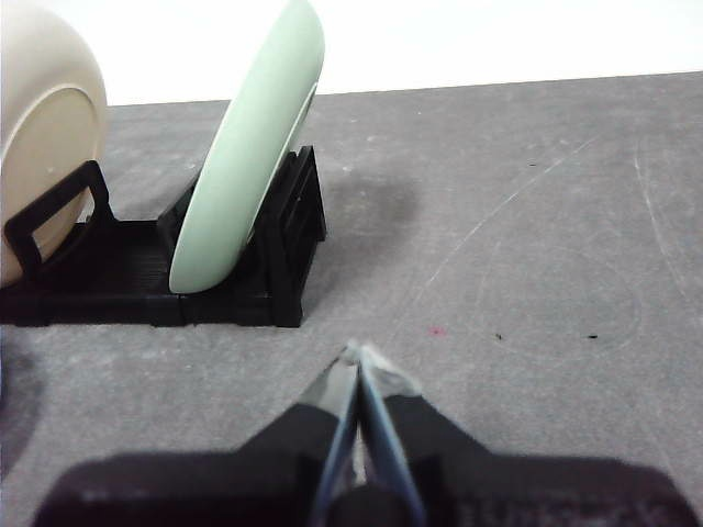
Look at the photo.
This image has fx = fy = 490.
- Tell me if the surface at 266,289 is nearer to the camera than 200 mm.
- no
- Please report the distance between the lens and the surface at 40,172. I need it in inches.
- 13.0 in
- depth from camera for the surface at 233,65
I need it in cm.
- 75.9 cm
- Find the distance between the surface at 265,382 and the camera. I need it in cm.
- 28.5 cm
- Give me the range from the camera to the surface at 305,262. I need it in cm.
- 36.2 cm
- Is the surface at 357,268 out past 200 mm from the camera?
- yes
